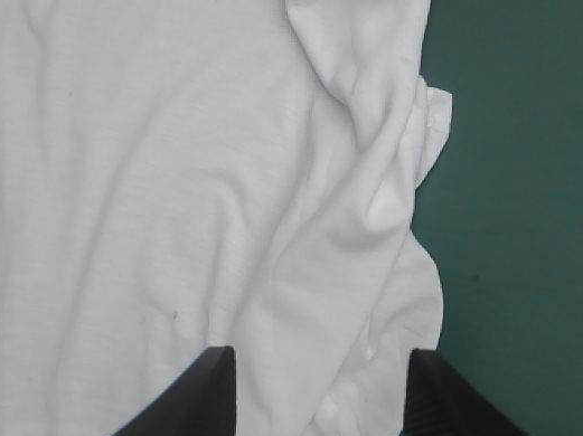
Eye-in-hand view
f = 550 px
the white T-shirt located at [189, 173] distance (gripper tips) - 9.2in
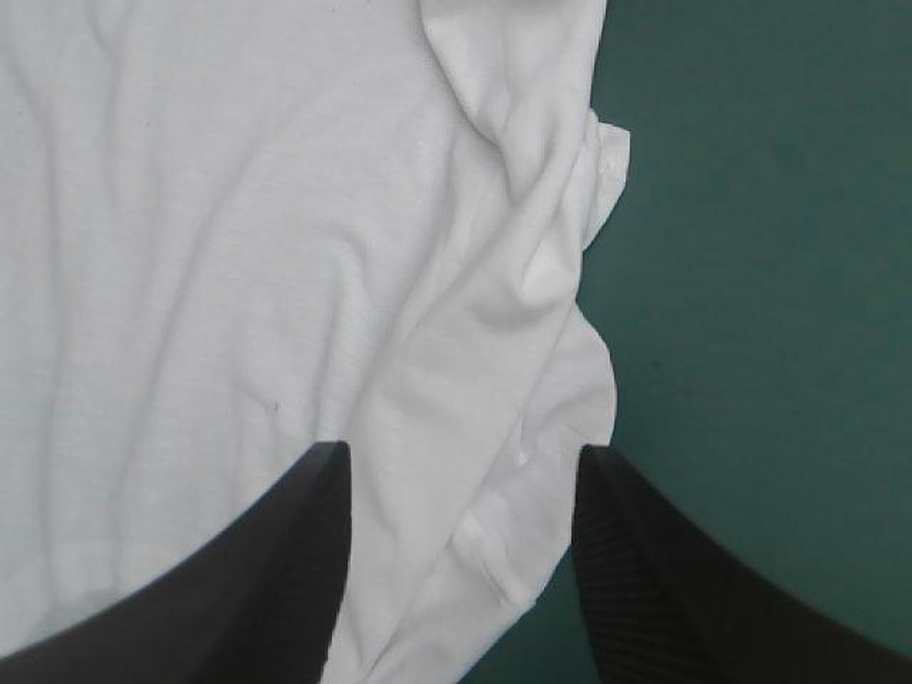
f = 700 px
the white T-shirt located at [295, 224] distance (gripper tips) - 9.3in
